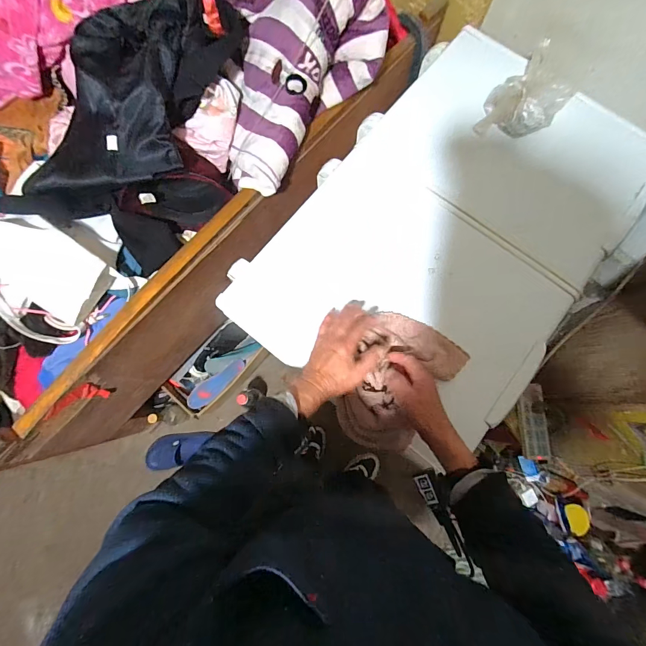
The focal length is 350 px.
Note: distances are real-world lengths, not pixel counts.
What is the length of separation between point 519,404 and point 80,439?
1253 millimetres

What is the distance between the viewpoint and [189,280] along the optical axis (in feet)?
2.587

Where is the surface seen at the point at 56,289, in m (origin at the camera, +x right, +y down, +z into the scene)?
(-0.615, -0.077, 0.798)

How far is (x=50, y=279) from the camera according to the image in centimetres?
78.8

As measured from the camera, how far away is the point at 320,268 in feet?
2.189

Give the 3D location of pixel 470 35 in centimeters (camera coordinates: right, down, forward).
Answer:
(31.9, -62.1, 74.8)

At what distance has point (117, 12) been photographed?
2.242 feet

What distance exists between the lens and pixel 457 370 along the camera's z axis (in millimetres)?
595

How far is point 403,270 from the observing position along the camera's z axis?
25.67 inches

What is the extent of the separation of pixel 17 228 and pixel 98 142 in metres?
0.246

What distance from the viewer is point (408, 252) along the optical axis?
2.148ft

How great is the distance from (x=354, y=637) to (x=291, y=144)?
2.472ft

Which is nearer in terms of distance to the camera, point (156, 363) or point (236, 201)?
point (236, 201)

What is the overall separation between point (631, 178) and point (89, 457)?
1825mm

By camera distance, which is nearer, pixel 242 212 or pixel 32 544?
pixel 242 212

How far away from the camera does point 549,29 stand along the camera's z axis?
2.501 ft

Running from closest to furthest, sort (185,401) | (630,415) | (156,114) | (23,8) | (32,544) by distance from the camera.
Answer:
(156,114)
(23,8)
(630,415)
(185,401)
(32,544)

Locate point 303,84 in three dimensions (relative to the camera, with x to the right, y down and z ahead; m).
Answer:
(-0.039, -0.475, 0.690)

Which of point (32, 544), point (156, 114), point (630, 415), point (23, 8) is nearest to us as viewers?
point (156, 114)

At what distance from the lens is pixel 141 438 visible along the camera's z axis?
4.339ft

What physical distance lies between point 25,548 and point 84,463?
0.402 m

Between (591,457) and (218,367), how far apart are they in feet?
4.257

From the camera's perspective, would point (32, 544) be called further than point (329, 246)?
Yes
